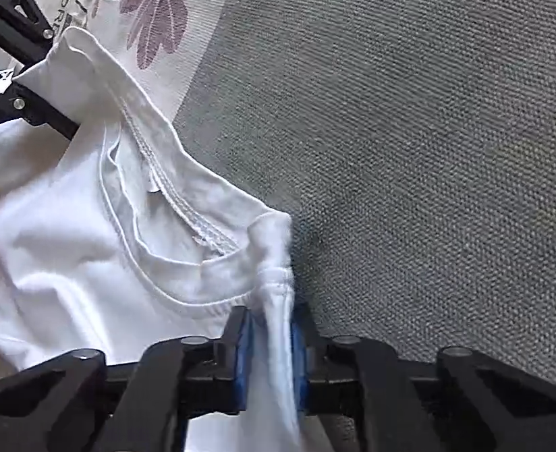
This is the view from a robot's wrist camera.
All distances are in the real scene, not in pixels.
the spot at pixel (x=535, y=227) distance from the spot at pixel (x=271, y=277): 8.1 centimetres.
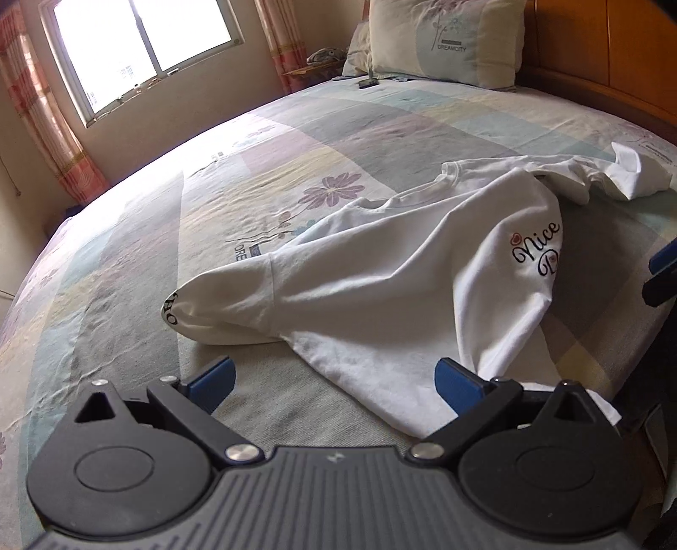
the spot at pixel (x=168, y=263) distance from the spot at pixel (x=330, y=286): 31.6 centimetres.
